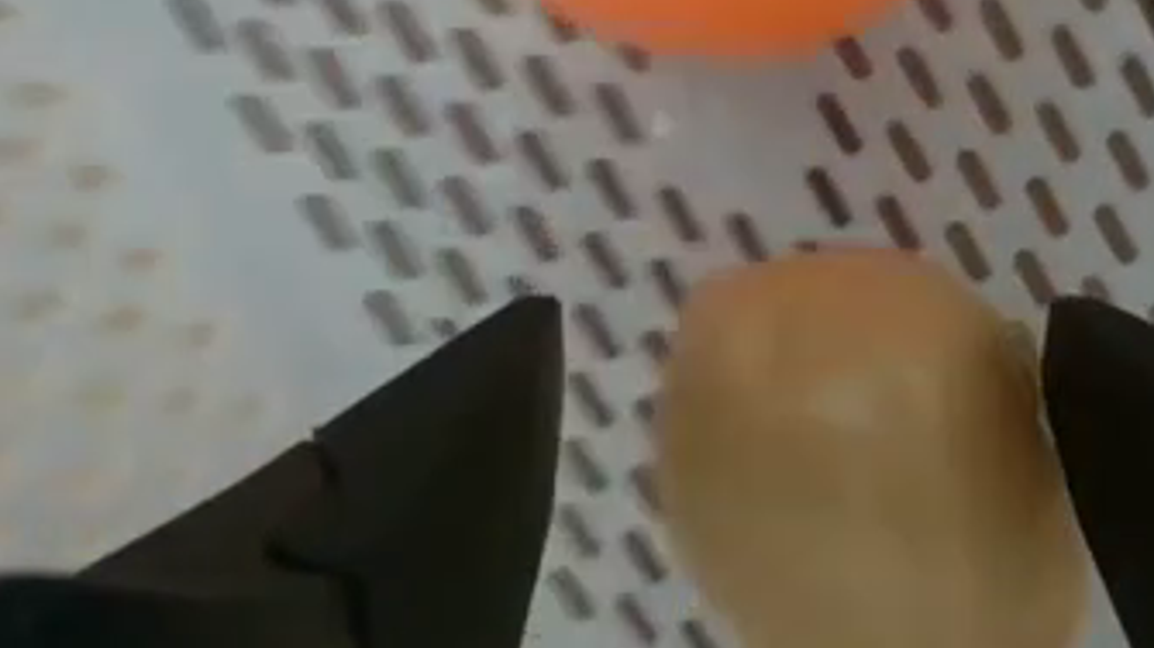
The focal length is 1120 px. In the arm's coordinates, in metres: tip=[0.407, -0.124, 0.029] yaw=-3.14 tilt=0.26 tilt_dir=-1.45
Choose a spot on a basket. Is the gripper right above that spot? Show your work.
Basket: pixel (105, 122)
Spot straight below the gripper: (818, 357)
Offset right in the picture ≈ -0.081 m
Offset up in the picture ≈ 0.022 m
Picture right, in the arm's axes = (cos(yaw), sin(yaw)) = (cos(-3.14), sin(-3.14)) = (-1.000, -0.002)
Picture up, in the arm's axes = (-sin(yaw), cos(yaw)) = (0.002, -1.000)
Move = offset right × picture right + offset up × picture up = -0.081 × (-1.000, -0.002) + 0.022 × (0.002, -1.000) = (0.081, -0.022) m
Goal = tip + move = (0.407, -0.124) + (0.081, -0.022) = (0.488, -0.146) m
Distance to move = √(0.081² + (-0.022)²) = 0.084 m
Lined up (within 0.02 m)? 0.084 ≥ 0.02, so no
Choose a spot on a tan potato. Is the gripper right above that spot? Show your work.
Tan potato: pixel (869, 515)
Spot straight below the gripper: (818, 357)
Offset right in the picture ≈ 0.005 m
Offset up in the picture ≈ -0.014 m
Picture right, in the arm's axes = (cos(yaw), sin(yaw)) = (cos(-3.14), sin(-3.14)) = (-1.000, -0.002)
Picture up, in the arm's axes = (-sin(yaw), cos(yaw)) = (0.002, -1.000)
Move = offset right × picture right + offset up × picture up = 0.005 × (-1.000, -0.002) + (-0.014) × (0.002, -1.000) = (-0.005, 0.014) m
Goal = tip + move = (0.407, -0.124) + (-0.005, 0.014) = (0.402, -0.110) m
Distance to move = √((-0.005)² + 0.014²) = 0.015 m
Lined up (within 0.02 m)? 0.015 < 0.02, so yes
